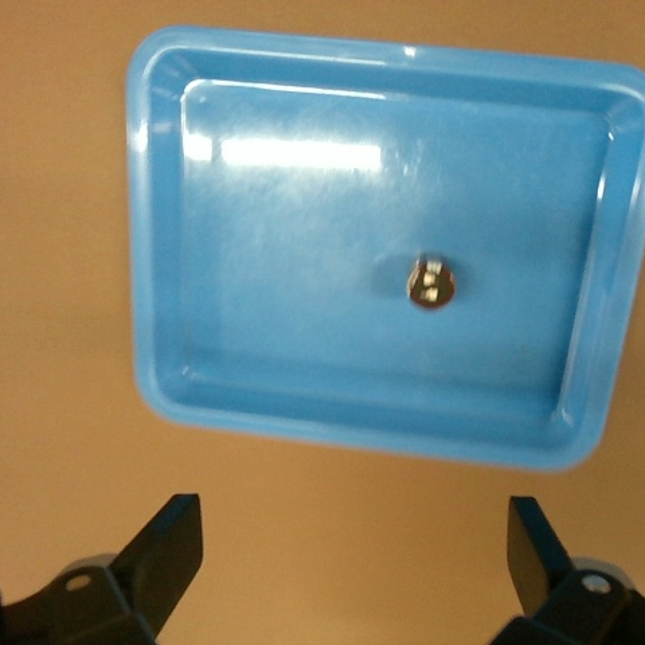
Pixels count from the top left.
Operator: Determine the physical width of the blue tray. In cm, please. Answer in JSON.
Robot: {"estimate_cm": 33.2}
Operator: what is distance of the blue tray to the camera
In cm, please. Answer in JSON.
Robot: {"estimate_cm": 35.2}
